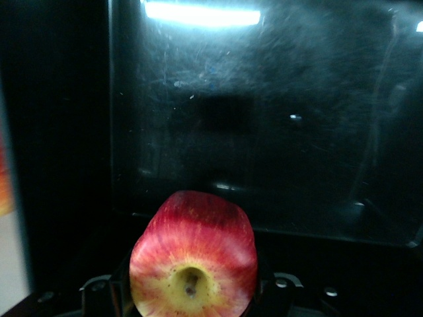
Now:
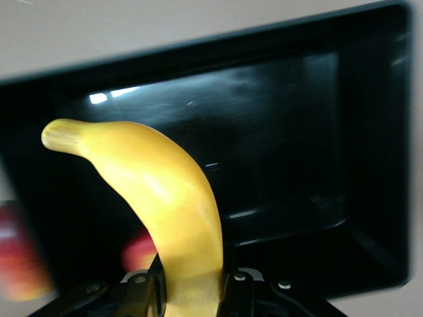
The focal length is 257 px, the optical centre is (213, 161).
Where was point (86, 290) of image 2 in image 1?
on the gripper
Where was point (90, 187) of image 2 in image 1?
[115, 92]
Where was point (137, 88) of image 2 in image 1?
out of view
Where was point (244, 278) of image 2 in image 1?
on the gripper
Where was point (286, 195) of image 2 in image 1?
[363, 188]
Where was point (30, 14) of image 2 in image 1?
out of view
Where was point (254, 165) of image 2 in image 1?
[344, 136]
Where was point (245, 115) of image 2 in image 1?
[366, 62]
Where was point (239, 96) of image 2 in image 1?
[372, 31]
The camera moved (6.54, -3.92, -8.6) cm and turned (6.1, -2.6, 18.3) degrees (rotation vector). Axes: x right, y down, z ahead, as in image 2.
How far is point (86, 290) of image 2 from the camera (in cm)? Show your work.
Match in image 1: it moves with the camera, so can't triangulate
Depth ≈ 10.6 cm
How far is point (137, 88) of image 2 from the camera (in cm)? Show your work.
Match in image 1: out of view, so can't triangulate
Depth ≈ 27.6 cm
